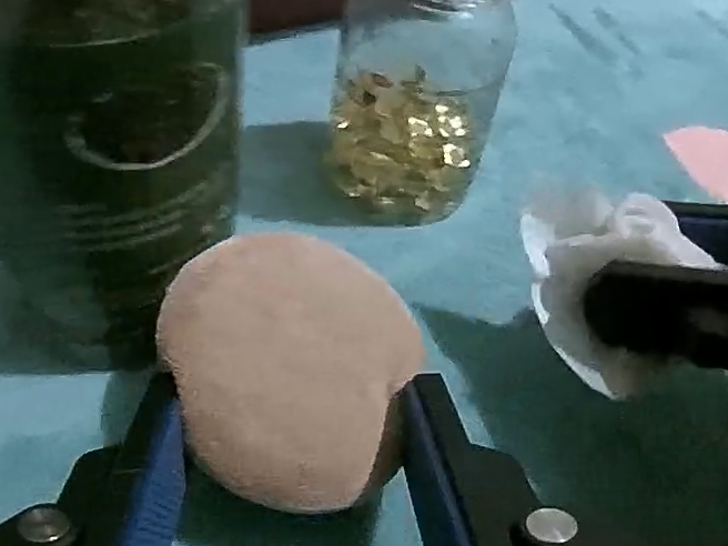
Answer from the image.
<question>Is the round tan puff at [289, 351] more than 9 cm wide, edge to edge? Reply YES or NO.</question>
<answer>NO</answer>
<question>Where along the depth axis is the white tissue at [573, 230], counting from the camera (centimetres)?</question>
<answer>13.5 cm</answer>
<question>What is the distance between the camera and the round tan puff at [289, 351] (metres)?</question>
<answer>0.117 m</answer>
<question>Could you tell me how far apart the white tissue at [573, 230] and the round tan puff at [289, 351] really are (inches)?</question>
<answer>2.6 in</answer>
